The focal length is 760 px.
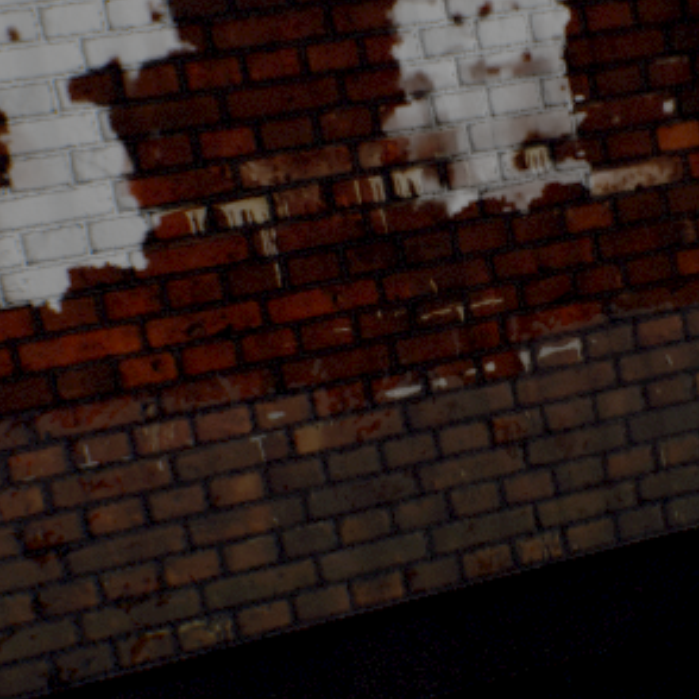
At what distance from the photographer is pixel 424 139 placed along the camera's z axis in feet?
6.73

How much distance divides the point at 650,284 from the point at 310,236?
0.99 meters

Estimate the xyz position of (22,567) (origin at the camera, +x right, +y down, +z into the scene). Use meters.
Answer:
(-0.83, 0.56, 2.21)

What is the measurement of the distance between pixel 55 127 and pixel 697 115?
175 centimetres

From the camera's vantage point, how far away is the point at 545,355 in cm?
214

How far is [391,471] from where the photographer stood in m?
2.18

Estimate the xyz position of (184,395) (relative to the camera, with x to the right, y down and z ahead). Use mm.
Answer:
(-425, 115, 2148)

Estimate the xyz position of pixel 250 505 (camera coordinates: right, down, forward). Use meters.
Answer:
(-0.25, 0.42, 2.19)

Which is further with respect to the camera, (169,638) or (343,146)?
(169,638)

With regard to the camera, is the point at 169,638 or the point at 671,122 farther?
the point at 169,638

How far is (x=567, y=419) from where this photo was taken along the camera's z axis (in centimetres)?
217

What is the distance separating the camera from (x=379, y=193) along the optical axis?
207 cm

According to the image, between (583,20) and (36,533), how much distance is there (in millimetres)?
2026

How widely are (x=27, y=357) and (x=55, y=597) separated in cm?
64

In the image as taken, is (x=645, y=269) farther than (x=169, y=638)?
No

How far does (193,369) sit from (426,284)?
66 centimetres

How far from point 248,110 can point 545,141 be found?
82 centimetres

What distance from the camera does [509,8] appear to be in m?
2.00

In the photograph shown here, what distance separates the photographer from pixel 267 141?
6.72 feet

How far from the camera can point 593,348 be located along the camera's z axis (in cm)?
214

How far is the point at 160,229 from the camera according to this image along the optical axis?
6.84 feet
